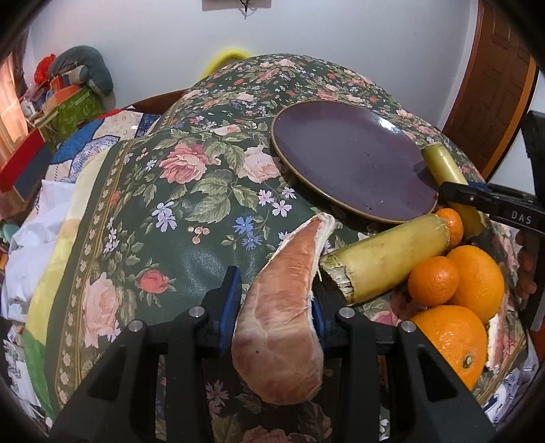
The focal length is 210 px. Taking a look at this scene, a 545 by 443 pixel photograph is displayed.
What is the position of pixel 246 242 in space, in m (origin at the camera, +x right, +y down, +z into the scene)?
(-0.017, 0.015, 0.135)

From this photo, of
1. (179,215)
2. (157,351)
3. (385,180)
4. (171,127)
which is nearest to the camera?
(157,351)

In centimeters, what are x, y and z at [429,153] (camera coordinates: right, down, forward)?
(16.3, -6.9, 16.6)

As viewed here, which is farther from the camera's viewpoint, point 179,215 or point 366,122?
point 366,122

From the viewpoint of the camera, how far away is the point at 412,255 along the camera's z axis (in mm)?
108

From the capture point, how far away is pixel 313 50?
3.434 ft

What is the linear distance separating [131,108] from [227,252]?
0.895 meters

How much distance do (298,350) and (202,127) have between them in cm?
24.8

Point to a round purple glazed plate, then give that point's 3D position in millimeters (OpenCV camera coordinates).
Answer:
[351, 160], at (81, -61, 201)

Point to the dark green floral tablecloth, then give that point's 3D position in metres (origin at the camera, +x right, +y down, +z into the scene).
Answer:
(164, 218), at (-0.080, -0.001, 0.138)

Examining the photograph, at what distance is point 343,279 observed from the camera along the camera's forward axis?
10.2 centimetres

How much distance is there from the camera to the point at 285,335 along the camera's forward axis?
2.84 inches

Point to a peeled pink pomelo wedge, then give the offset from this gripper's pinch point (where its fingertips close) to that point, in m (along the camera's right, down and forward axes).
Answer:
[283,327], offset (0.004, 0.009, -0.054)

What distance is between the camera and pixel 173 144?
18.8 cm

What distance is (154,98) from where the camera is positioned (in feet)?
2.112

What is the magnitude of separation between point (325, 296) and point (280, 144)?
13.9cm

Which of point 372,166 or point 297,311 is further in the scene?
point 372,166

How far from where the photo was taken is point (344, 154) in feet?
0.672

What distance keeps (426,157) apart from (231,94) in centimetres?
37.7

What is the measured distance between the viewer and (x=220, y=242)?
0.133m
